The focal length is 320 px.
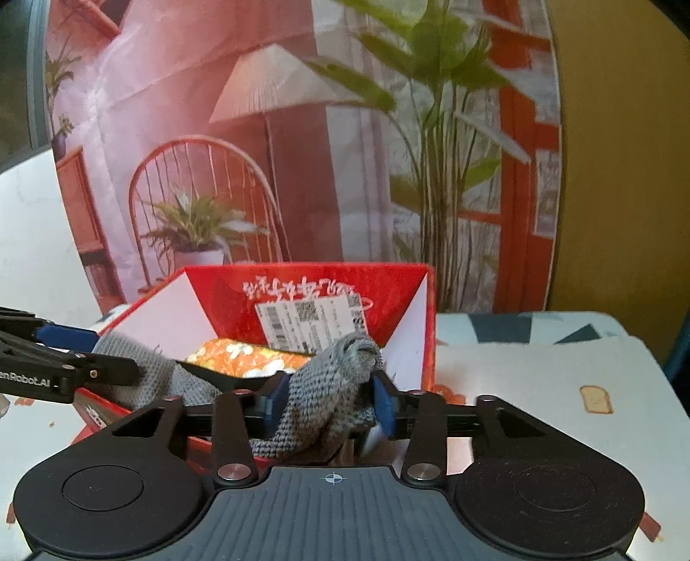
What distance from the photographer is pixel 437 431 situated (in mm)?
74

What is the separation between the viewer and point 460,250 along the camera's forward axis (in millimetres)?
531

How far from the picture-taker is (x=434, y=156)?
464 mm

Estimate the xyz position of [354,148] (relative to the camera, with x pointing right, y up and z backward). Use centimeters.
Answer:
(3.7, 25.3, -49.5)

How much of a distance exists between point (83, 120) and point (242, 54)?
0.51m

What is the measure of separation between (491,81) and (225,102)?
464 millimetres

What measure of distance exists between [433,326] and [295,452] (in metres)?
0.13

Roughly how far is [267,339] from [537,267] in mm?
478

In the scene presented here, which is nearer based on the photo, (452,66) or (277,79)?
(452,66)

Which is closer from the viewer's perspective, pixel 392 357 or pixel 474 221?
pixel 392 357

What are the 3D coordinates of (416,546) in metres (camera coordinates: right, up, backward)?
(0.013, -0.038, -0.038)

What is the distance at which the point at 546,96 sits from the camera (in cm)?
35.4

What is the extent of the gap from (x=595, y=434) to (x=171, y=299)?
507mm

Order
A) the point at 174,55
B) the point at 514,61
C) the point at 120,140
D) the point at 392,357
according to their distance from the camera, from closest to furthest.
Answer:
the point at 392,357, the point at 514,61, the point at 174,55, the point at 120,140

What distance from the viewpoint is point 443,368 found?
36.3 centimetres

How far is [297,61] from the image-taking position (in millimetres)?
430

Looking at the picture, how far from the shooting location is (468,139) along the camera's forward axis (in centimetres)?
43.5

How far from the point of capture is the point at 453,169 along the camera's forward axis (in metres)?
0.47

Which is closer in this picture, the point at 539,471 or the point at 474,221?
the point at 539,471

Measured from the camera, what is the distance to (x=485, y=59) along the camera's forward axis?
14.00 inches

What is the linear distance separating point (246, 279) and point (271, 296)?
0.120 ft

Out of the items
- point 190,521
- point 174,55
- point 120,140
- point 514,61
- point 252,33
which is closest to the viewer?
point 190,521

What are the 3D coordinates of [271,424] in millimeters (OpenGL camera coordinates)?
(-18, -36, -90)
